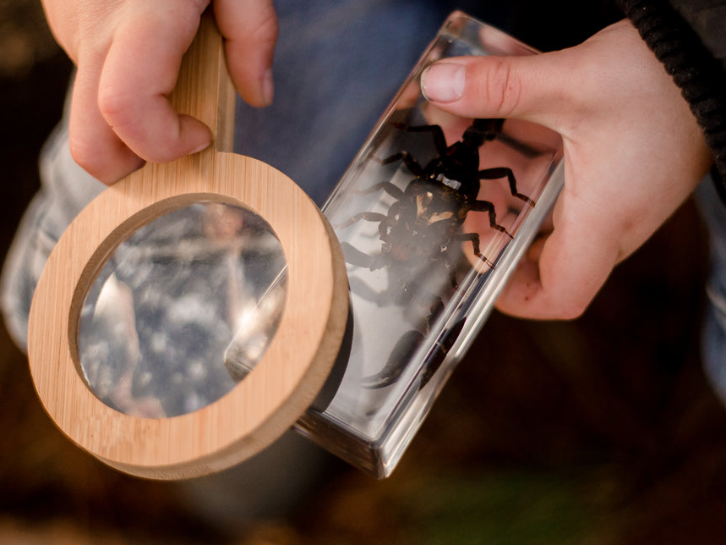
Query: how far away is the bamboo magnifying glass from the camera in this shot
Result: About 0.188 meters.
Query: Along the viewing direction, how far away is the glass lens seen at (x=181, y=311)?
Result: About 0.192 meters.
Query: Need the farther of the black scorpion specimen and the surface at (x=131, y=387) from the camera.
Result: The black scorpion specimen.
Query: Which is nearer to the camera, would you say: the surface at (x=214, y=448) or the surface at (x=201, y=326)?
Result: The surface at (x=214, y=448).
Query: Is the clear acrylic resin block less than 0.4 meters out from the lens?
Result: Yes.
Query: the depth at the surface at (x=188, y=69)?
Result: About 0.198 meters.
Query: Distance between the clear acrylic resin block seen at (x=425, y=251) and the bamboo magnifying glass seen at (x=131, y=272) please
Result: About 0.069 meters.
